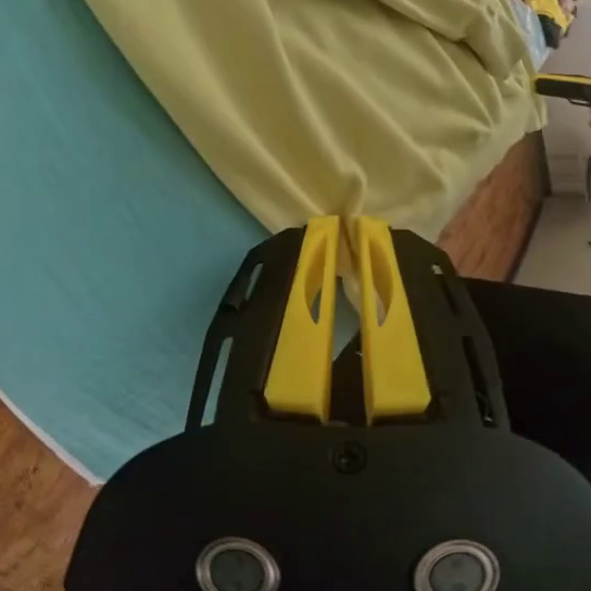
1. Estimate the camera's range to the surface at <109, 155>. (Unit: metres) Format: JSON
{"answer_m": 0.10}
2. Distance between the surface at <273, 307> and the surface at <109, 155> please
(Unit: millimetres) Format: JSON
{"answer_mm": 84}
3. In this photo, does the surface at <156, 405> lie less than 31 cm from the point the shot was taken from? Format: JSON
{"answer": true}
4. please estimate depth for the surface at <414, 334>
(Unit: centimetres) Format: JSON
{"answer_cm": 8}
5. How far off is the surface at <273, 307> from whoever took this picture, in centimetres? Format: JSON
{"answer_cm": 9}
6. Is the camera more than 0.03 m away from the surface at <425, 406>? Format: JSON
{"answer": true}
